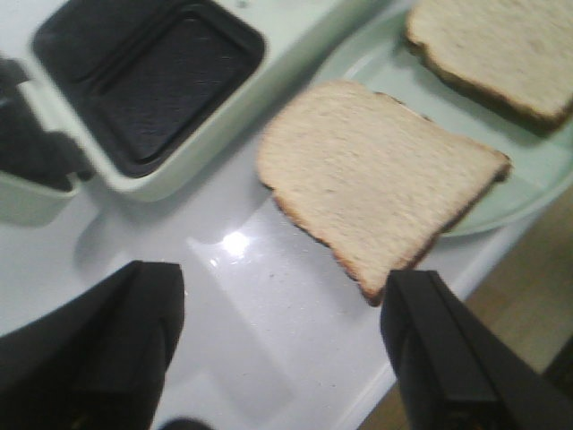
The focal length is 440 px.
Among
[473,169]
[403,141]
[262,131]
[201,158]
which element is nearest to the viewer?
[473,169]

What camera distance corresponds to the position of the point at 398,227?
0.817ft

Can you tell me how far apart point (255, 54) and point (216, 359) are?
0.212 meters

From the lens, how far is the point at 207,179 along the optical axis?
0.357 meters

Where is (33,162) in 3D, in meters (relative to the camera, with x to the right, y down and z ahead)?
(-0.148, -0.019, 0.258)

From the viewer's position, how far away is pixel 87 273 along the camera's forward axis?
36.3 cm

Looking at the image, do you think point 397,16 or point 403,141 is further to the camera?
point 397,16

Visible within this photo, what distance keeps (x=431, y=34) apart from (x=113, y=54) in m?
0.253

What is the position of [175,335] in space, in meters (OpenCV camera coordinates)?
(-0.026, 0.032, 0.101)

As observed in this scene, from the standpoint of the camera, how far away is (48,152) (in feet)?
0.905

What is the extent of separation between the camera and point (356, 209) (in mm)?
263

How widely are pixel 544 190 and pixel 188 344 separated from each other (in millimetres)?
247

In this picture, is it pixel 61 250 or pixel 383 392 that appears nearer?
pixel 383 392

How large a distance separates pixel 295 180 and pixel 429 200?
0.270 feet

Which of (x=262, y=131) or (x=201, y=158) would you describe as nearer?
(x=201, y=158)

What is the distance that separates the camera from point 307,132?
29.6cm

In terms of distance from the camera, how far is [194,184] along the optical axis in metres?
0.359

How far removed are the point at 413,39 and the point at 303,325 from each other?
20.8cm

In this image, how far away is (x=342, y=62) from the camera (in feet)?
1.114

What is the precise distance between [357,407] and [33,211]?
219 millimetres

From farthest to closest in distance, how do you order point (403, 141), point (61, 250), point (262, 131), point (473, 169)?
point (61, 250)
point (262, 131)
point (403, 141)
point (473, 169)

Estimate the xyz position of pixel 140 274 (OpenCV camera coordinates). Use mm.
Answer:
(-35, 19, 104)

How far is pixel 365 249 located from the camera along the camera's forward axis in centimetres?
24.7
